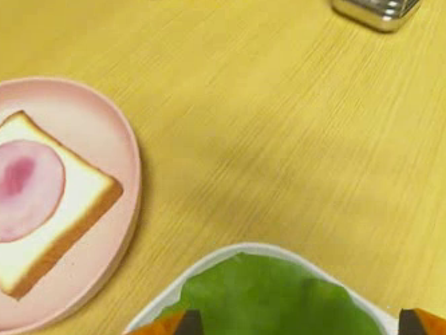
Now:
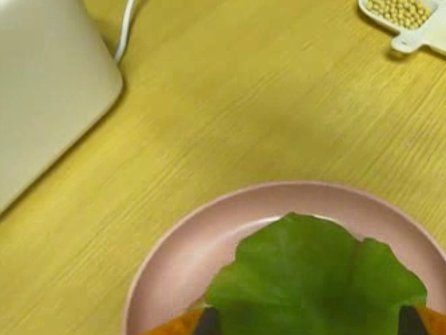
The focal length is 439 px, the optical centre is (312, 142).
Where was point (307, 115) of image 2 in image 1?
[66, 45]
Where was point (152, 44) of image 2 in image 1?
out of view
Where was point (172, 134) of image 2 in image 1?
out of view
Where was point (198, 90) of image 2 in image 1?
out of view
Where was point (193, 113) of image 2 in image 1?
out of view
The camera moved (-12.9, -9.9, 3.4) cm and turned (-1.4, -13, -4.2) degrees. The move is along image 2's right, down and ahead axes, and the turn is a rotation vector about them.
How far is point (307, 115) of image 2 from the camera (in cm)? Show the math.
In image 1: (66, 45)
Lens distortion: too large to triangulate
Depth ≈ 35.4 cm
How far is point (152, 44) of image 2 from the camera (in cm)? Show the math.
In image 1: out of view, so can't triangulate
Depth ≈ 41.6 cm
